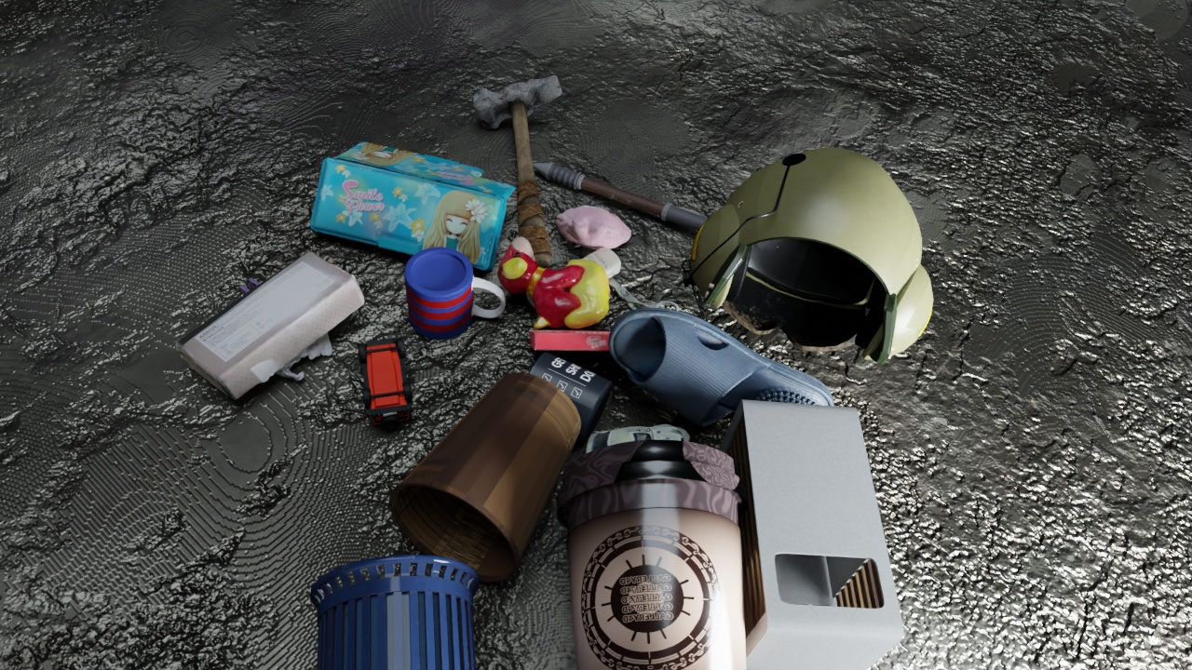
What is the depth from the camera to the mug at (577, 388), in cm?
92.0
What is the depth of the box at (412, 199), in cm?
105.8
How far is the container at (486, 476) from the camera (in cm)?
82.0
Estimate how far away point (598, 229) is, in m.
1.038
